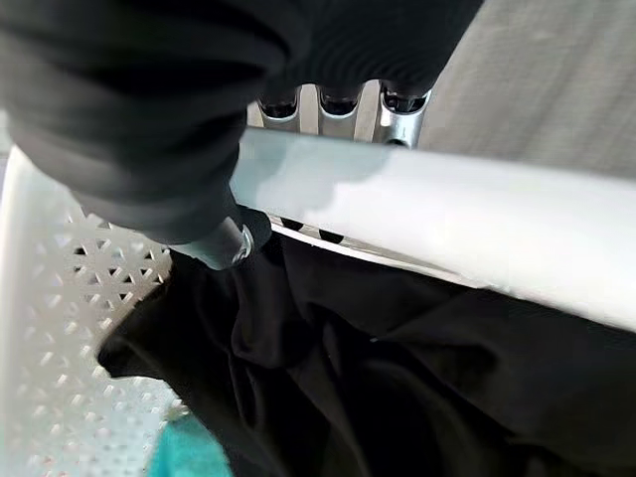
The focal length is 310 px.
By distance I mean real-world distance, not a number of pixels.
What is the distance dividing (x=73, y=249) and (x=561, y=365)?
0.634ft

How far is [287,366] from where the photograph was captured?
157 millimetres

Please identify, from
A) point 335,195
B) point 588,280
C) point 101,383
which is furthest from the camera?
point 101,383

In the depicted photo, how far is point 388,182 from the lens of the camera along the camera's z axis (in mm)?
76

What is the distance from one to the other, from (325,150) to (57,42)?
60 millimetres

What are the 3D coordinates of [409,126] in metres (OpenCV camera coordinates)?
(0.038, -0.046, 0.113)

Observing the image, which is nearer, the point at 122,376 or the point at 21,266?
the point at 21,266

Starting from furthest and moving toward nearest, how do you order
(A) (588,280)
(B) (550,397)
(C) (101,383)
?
(C) (101,383), (B) (550,397), (A) (588,280)

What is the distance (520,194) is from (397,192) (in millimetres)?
24

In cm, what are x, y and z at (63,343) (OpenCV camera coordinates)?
(-10.6, 4.0, 13.9)

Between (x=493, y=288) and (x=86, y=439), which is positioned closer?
(x=493, y=288)

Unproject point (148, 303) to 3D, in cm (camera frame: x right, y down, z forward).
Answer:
(-8.1, 2.6, 16.5)

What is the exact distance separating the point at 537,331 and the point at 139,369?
0.192 meters

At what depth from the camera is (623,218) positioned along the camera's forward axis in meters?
0.055

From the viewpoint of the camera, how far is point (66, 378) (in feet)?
0.483

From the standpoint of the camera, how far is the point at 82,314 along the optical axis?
14.3cm

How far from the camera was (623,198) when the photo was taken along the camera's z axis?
55 millimetres

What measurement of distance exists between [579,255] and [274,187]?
75mm

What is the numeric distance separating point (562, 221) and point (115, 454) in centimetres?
25.7

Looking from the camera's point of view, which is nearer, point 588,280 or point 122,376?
point 588,280

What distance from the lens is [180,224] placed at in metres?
0.068

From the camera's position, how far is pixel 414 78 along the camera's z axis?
7.6cm

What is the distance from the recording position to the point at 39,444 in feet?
0.496
